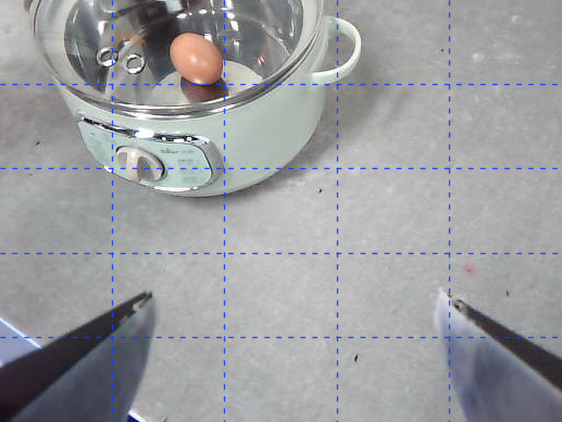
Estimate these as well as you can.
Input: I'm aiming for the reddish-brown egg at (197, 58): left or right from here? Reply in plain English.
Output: The reddish-brown egg at (197, 58)? left.
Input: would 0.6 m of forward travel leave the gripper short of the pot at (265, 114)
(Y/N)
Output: N
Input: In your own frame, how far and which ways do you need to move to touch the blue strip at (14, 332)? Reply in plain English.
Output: About 0.247 m to the left, 0.176 m down and 0.239 m forward.
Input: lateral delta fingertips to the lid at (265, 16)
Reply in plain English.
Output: I'd say 0.038 m to the left.
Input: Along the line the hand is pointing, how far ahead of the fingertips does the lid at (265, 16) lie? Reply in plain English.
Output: I'd say 0.402 m.
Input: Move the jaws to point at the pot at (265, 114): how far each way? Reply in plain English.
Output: Translate 0.031 m to the left and 0.002 m up.
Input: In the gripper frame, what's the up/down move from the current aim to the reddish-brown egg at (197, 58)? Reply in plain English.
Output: 0.040 m up in the tool frame.
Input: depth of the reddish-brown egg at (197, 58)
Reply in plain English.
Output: Somewhere near 0.447 m.
